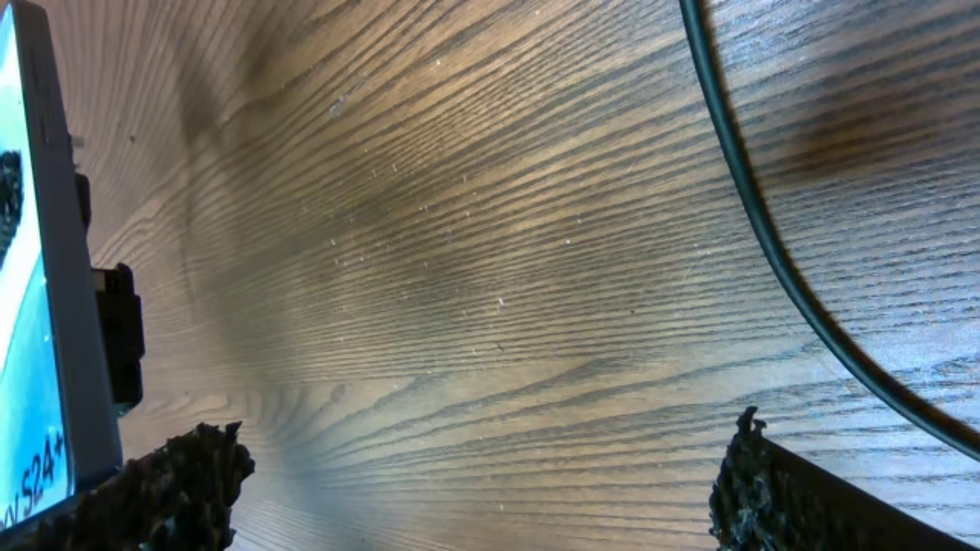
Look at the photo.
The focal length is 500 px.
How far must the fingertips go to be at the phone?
About 7.7 cm.
